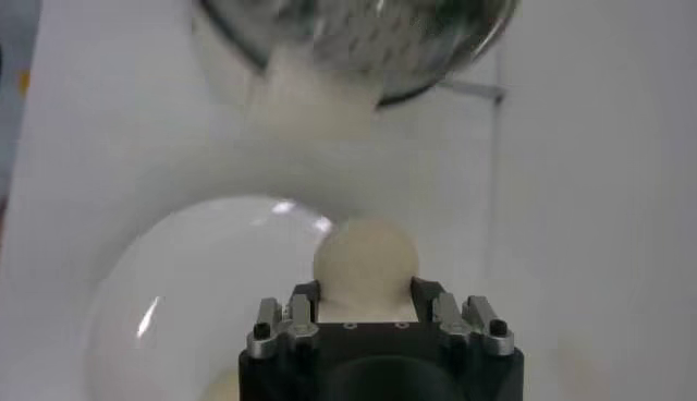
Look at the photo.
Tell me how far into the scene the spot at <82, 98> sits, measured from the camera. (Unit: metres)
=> Roughly 0.369 metres from the viewpoint.
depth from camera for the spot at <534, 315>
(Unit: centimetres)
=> The depth is 46.9 centimetres.
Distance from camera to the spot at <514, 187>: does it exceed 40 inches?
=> Nope
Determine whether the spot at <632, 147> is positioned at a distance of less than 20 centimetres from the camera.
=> Nope
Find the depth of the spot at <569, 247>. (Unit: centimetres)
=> 43.7 centimetres or so.
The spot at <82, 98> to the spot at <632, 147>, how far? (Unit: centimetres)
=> The distance is about 59.1 centimetres.
